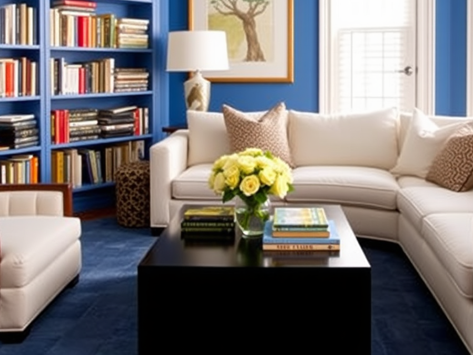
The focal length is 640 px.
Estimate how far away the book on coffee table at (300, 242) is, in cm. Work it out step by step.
Opposite edges: (262, 237), (339, 238)
Physical span ~ 33.0 cm
Apparent span = sqrt((339 - 262)**2 + (238 - 237)**2) = 77 px
Distance = focal length * physical span / apparent span = 640 * 33.0 / 77 = 274.3 cm
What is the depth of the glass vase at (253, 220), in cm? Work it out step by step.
Opposite edges: (243, 202), (243, 238)
Physical span ~ 16.4 cm
Apparent span = 238 - 202 = 36 px
Distance = focal length * physical span / apparent span = 640 * 16.4 / 36 = 291.6 cm
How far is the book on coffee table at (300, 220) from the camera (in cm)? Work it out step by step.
Opposite edges: (272, 222), (328, 222)
Physical span ~ 24.4 cm
Apparent span = 328 - 272 = 56 px
Distance = focal length * physical span / apparent span = 640 * 24.4 / 56 = 278.9 cm
